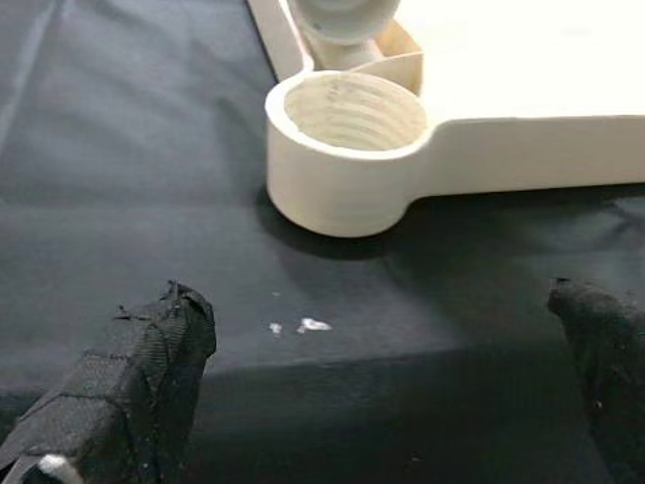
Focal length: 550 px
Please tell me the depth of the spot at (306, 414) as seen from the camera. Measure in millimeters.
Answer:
166 millimeters.
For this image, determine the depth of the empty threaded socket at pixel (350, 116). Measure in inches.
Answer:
8.3 inches.
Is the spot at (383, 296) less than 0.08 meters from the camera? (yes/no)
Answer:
No.
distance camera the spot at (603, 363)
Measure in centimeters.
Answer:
8.4 centimeters.
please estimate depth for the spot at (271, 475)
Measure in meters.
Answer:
0.172 meters.
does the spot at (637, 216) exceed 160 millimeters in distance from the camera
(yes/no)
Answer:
Yes.
